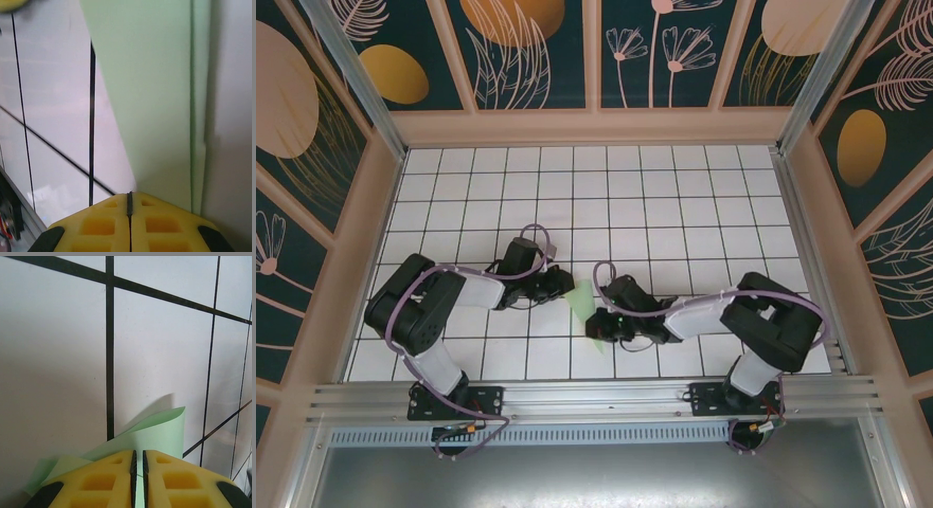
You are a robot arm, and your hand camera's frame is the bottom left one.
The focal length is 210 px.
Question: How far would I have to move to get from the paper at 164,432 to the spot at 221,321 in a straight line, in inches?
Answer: 4 in

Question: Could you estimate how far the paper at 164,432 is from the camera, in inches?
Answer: 4 in

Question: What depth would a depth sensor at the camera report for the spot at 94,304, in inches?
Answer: 3 in

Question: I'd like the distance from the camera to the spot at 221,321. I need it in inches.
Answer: 6 in

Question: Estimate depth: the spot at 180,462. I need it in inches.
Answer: 3 in

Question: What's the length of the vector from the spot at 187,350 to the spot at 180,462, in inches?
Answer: 3 in

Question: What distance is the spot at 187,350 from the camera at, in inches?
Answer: 5 in

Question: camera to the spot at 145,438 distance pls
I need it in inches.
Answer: 4 in

